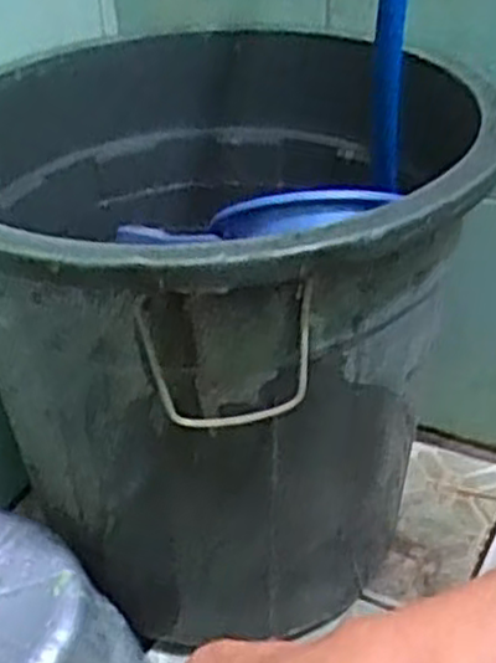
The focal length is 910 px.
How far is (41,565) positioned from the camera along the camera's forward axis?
607mm

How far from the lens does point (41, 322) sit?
0.517 m

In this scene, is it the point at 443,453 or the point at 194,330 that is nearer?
the point at 194,330

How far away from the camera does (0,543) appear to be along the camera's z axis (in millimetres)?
625

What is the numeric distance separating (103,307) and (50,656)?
22.7 cm

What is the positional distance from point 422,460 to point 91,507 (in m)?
0.368

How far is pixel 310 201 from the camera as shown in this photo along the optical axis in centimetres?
57.8

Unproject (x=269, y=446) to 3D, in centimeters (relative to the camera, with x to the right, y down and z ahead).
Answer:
(1.3, 7.1, 56.1)

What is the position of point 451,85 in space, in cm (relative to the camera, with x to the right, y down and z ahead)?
(15.9, -19.2, 75.0)

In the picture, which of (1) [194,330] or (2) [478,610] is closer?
(2) [478,610]

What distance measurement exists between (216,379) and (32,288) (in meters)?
0.112

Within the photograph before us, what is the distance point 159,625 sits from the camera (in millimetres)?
679

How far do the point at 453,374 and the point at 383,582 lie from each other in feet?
0.659

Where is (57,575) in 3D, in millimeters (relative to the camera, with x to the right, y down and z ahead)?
(-128, 164, 597)

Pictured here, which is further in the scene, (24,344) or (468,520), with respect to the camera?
(468,520)

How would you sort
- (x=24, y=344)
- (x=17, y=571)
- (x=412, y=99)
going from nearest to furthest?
(x=24, y=344) → (x=17, y=571) → (x=412, y=99)

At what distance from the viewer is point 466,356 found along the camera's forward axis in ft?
2.676

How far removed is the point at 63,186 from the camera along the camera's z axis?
777 mm

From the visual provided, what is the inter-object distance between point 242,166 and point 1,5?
45.2cm

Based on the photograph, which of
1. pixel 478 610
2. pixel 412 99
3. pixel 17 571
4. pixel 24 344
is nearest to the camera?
pixel 478 610

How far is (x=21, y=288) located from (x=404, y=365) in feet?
0.802

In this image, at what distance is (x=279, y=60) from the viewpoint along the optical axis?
0.796 meters

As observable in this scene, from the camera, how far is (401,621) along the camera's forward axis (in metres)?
0.345
